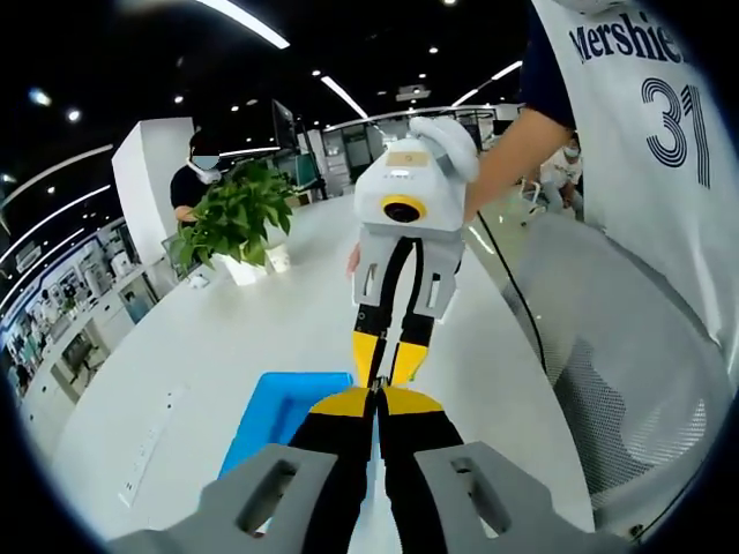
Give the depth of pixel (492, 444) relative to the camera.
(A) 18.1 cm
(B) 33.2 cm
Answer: (A) 18.1 cm
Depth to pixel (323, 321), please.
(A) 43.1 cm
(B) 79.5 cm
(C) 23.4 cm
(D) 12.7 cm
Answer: (A) 43.1 cm
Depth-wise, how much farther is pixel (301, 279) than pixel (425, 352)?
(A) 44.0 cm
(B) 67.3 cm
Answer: (A) 44.0 cm
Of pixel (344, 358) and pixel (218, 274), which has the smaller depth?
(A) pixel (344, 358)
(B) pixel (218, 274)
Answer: (A) pixel (344, 358)
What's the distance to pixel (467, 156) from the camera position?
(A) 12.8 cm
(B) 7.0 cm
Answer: (A) 12.8 cm
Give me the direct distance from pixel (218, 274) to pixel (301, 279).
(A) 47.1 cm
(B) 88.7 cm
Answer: (A) 47.1 cm
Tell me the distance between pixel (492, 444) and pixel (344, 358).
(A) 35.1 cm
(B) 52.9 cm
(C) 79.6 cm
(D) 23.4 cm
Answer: (D) 23.4 cm
